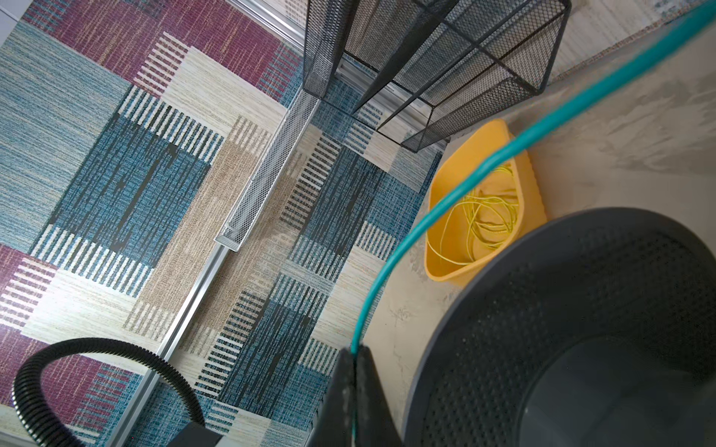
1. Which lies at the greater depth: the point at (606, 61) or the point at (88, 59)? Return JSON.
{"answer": "point at (88, 59)"}
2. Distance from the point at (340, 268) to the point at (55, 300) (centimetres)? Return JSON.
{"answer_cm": 61.4}
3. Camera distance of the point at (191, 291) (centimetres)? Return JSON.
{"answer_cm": 57.1}
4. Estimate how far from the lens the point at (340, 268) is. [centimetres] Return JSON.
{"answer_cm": 68.2}
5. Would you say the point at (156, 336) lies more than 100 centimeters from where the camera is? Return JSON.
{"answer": false}
